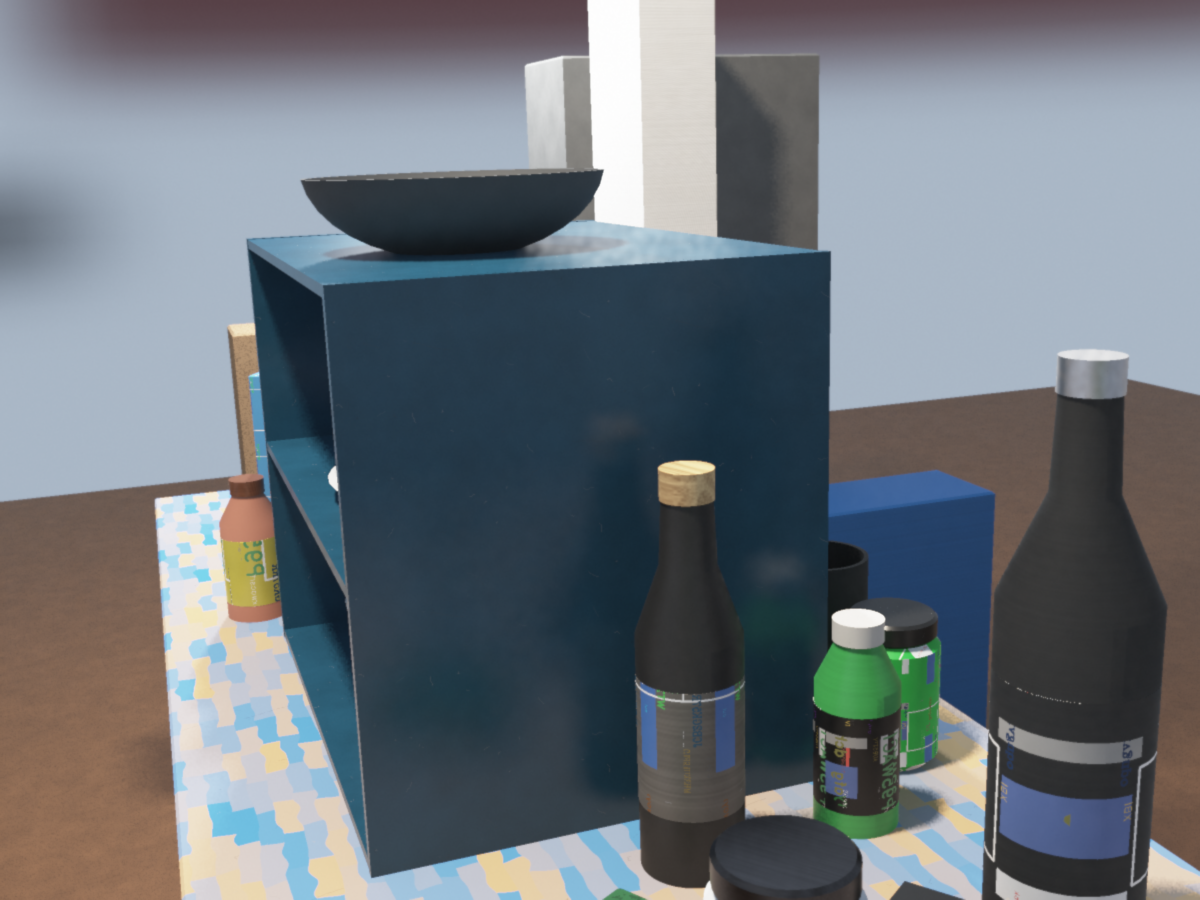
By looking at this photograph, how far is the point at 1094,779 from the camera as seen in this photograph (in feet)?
1.920

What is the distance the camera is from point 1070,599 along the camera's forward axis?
57.4 cm

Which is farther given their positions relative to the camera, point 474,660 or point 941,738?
point 941,738

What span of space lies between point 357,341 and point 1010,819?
39.7cm

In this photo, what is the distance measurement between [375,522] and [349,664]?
36.2 centimetres

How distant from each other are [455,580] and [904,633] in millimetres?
290

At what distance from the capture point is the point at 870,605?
84.7 cm

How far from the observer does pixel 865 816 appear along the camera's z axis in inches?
29.59

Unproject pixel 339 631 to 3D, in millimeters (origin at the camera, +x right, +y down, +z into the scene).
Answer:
(-219, 153, 1089)

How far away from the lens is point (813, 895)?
44.9cm

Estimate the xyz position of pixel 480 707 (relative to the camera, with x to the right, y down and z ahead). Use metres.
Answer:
(-0.068, 0.146, 0.733)

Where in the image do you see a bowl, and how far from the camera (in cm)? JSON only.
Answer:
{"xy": [454, 207], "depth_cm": 76.2}

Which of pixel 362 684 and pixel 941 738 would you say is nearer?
pixel 362 684

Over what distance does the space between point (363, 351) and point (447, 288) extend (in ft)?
0.179

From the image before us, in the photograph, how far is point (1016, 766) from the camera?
0.603m

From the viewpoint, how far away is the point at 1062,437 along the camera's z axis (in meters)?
0.581

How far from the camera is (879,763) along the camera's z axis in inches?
29.35
